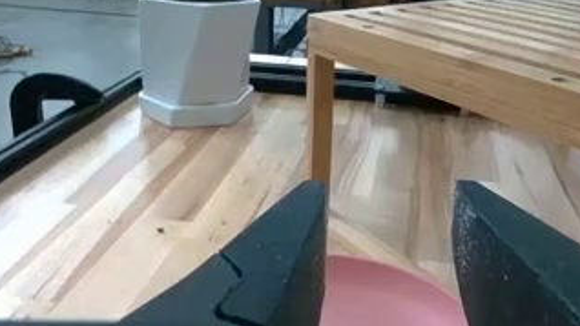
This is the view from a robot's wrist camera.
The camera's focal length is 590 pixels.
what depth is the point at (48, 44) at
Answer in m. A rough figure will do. 4.21 metres.
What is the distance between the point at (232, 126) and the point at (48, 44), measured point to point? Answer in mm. 3950 millimetres.
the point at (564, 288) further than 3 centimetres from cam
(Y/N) Y.
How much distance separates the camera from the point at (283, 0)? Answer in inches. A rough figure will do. 71 inches.
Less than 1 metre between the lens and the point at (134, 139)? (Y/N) Y.
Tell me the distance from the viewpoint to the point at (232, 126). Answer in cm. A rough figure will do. 69 centimetres.
